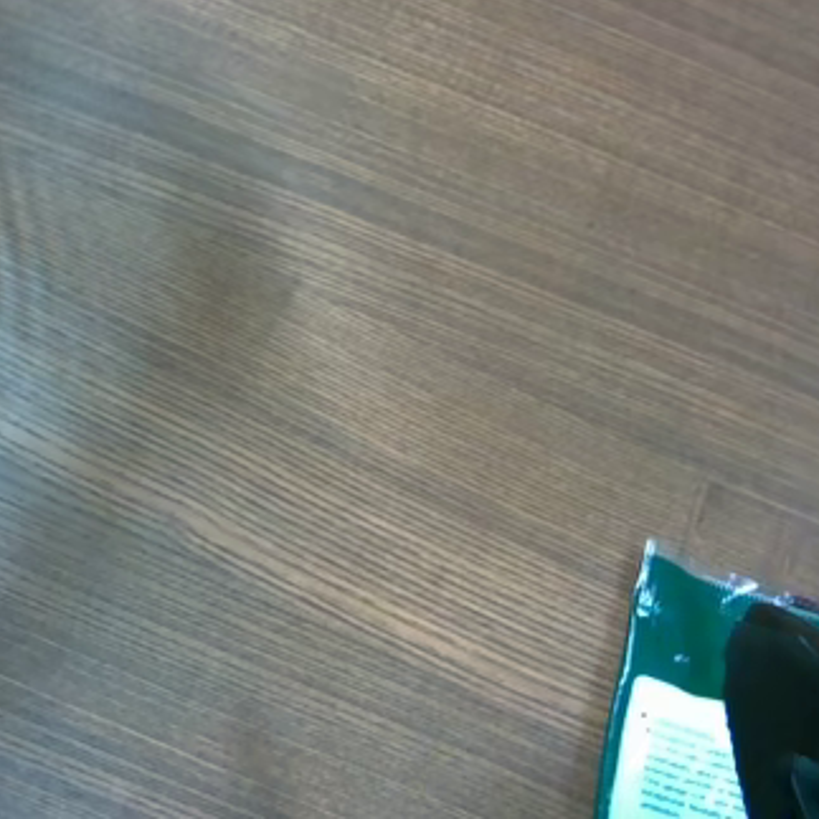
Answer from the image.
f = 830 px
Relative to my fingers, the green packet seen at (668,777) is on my right.
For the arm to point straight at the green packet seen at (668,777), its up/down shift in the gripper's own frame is 159 mm down.
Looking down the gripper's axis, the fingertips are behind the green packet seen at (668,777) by 104 mm.
